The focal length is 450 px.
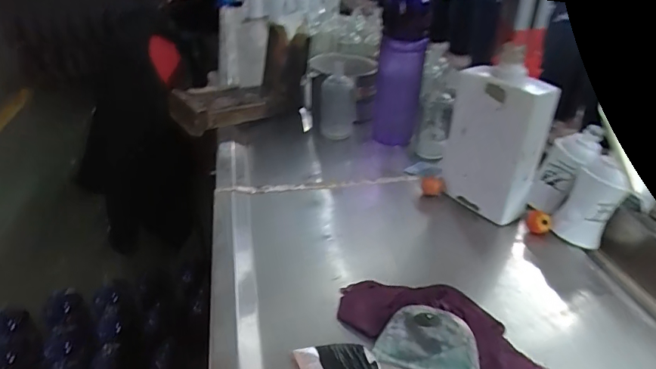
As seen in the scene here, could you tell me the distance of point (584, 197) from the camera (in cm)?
53.6

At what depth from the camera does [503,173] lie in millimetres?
540

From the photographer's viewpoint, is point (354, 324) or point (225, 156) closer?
point (354, 324)

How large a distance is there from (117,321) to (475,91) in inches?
35.13

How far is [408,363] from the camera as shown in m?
0.384

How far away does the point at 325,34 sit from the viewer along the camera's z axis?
44.36 inches

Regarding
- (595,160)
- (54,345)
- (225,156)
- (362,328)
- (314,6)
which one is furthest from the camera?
(314,6)

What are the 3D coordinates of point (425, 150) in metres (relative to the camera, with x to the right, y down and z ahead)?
(0.171, -0.059, 0.790)

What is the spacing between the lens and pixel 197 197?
1.250 m

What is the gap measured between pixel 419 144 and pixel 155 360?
650 millimetres

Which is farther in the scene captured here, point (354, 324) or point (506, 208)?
point (506, 208)

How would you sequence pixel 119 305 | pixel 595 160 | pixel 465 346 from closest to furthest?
1. pixel 465 346
2. pixel 595 160
3. pixel 119 305

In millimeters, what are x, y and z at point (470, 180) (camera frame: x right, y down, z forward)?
(186, -5, 591)

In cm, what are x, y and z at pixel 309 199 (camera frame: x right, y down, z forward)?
(-2.5, 2.0, 61.7)

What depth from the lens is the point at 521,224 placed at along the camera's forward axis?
0.593 metres

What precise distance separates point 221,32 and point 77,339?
1082 mm

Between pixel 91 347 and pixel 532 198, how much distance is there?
888 mm

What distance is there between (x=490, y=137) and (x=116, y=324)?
866mm

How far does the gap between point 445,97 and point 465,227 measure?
0.214m

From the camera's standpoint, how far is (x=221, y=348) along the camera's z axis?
78.5 centimetres

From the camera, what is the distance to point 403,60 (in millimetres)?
719

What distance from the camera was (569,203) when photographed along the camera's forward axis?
1.807 feet

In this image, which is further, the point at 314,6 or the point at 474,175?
the point at 314,6
